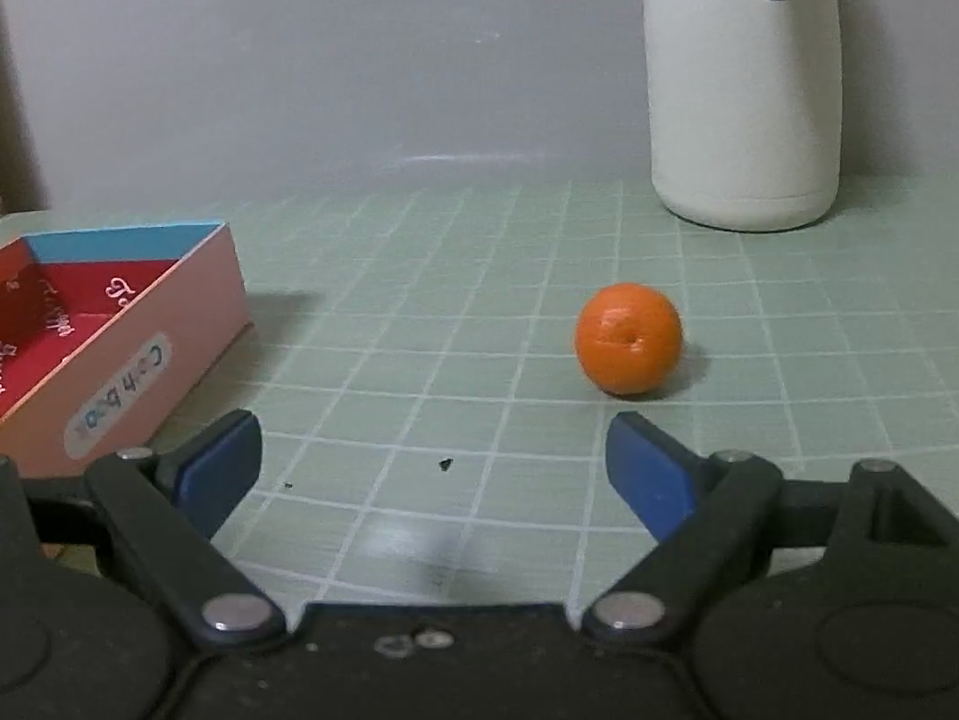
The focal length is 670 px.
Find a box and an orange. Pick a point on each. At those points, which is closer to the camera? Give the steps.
Box: pixel (77, 320), depth ~ 37.8 cm
Orange: pixel (628, 328), depth ~ 23.5 cm
Depths: 23.5 < 37.8
Answer: orange
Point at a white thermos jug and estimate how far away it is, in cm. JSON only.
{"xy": [742, 9], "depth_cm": 31.2}
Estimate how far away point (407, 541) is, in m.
0.198
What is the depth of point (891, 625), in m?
0.046
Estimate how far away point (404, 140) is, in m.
0.554
